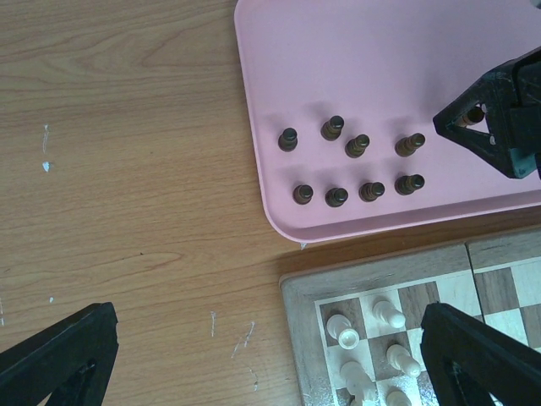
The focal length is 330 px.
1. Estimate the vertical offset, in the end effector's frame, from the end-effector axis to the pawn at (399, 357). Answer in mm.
down: 122 millimeters
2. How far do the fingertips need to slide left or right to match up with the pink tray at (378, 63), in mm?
right: 92 millimeters
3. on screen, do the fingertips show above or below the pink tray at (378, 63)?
below
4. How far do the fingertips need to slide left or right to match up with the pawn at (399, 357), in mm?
right: 91 millimeters
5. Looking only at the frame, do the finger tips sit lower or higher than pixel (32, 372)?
higher
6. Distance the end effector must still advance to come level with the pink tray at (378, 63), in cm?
23.4 centimeters
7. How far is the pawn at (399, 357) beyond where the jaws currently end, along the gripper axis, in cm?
9.2 centimeters
